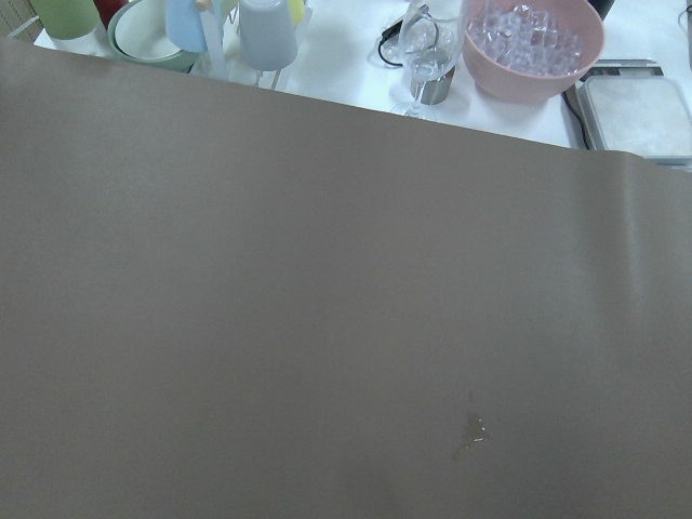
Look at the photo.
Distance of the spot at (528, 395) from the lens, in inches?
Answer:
That's 18.4 in.
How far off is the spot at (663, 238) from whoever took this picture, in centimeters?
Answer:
Depth: 54.3 cm.
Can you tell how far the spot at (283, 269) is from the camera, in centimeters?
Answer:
The camera is 51.3 cm from the spot at (283, 269).
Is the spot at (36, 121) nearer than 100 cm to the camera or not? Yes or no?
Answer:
yes
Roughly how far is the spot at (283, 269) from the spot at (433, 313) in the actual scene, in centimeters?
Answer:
Approximately 15.6 cm.
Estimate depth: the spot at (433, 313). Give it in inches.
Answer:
19.6 in, roughly.
